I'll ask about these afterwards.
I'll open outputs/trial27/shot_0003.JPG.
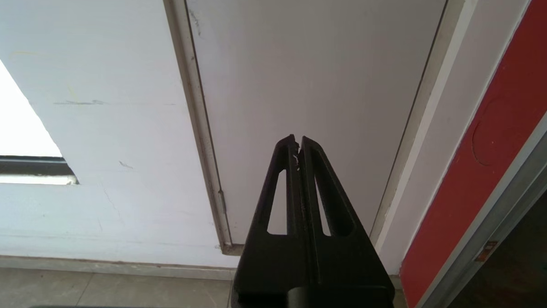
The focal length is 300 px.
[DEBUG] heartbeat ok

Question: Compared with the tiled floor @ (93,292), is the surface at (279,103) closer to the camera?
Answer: Yes

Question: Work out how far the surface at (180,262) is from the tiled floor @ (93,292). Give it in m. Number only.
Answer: 0.365

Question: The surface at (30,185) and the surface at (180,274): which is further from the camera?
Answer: surface at (180,274)

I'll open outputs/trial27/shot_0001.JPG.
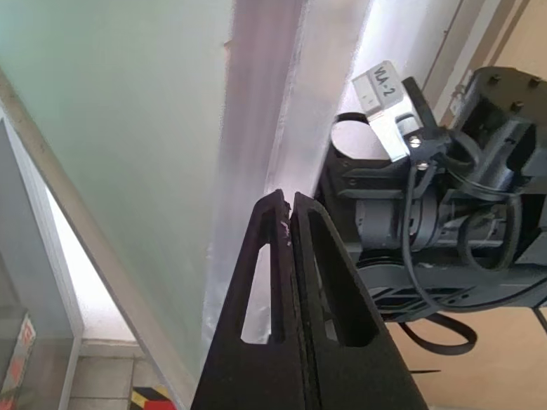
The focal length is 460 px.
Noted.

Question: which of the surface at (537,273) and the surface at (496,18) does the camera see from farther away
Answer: surface at (496,18)

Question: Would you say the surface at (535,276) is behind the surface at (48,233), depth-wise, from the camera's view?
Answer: No

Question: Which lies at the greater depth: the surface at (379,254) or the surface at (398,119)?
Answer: surface at (379,254)

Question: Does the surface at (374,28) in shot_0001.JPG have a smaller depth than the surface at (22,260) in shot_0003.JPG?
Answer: Yes

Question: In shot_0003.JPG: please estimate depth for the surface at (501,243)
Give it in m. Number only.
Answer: 0.648

